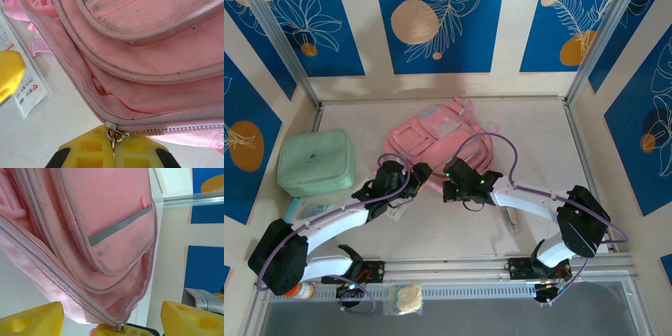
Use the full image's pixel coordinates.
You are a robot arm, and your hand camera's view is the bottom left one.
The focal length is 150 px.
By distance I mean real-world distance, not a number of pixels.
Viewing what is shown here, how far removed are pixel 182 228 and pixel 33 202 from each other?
77.3 cm

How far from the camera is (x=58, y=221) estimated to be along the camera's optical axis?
11.9 centimetres

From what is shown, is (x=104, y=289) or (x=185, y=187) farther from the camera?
(x=185, y=187)

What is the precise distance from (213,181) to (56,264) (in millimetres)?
752

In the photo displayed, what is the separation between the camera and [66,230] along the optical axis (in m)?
0.13

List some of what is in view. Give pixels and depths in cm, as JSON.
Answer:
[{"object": "pink backpack", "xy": [102, 201], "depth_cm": 16.7}, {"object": "pale table", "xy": [11, 288], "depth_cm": 16.4}]

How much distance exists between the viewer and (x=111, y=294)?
18.0 cm

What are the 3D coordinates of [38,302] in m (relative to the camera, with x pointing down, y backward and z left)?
(0.067, -0.194, 0.098)

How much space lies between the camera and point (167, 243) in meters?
0.76

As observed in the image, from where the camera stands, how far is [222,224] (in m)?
0.68

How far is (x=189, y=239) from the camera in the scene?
2.375ft

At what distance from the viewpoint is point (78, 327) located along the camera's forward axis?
0.27 meters

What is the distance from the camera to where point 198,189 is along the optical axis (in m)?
0.68

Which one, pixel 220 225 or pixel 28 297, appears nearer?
pixel 28 297

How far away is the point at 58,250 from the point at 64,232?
0.02 m

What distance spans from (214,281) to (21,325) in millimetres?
740

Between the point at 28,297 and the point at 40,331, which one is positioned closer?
the point at 40,331

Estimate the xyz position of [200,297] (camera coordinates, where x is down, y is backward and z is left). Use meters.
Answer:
(0.044, -0.143, -0.086)
